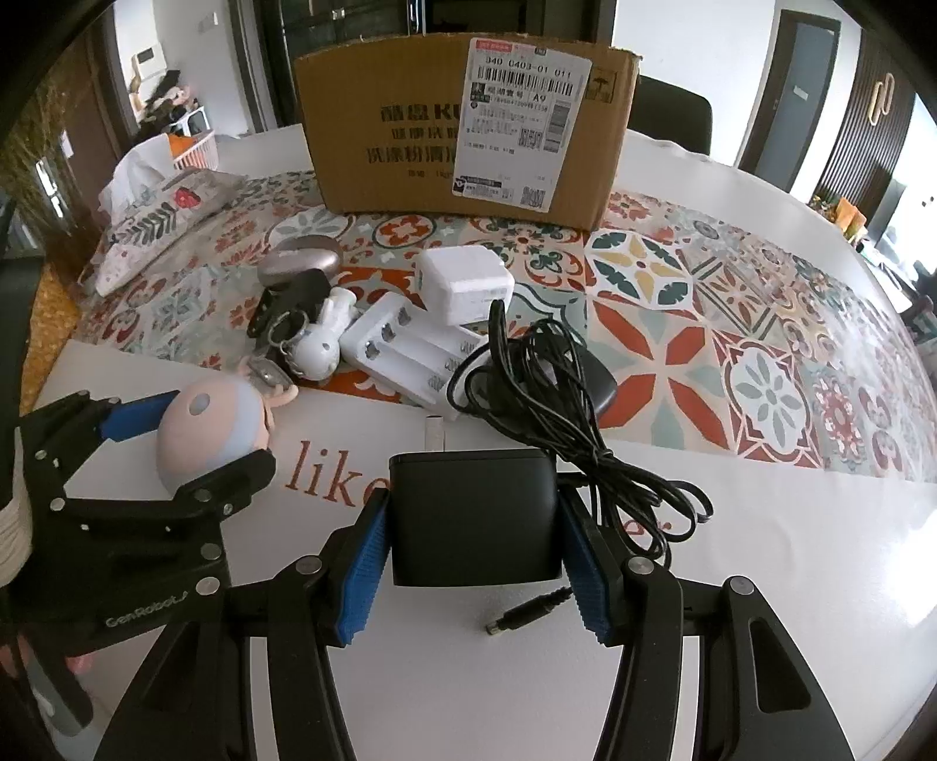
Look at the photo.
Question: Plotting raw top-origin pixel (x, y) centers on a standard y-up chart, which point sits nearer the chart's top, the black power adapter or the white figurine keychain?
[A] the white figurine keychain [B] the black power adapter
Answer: [B] the black power adapter

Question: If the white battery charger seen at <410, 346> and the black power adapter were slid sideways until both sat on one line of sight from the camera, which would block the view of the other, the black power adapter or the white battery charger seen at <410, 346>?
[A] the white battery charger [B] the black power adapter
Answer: [B] the black power adapter

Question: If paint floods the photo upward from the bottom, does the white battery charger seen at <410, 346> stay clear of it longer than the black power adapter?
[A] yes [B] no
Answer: [A] yes

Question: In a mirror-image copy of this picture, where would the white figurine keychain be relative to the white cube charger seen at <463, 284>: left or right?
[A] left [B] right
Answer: [B] right

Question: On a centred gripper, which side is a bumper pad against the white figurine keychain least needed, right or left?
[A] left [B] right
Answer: [B] right

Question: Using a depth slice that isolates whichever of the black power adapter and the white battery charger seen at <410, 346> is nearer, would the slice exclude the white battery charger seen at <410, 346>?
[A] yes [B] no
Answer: [A] yes

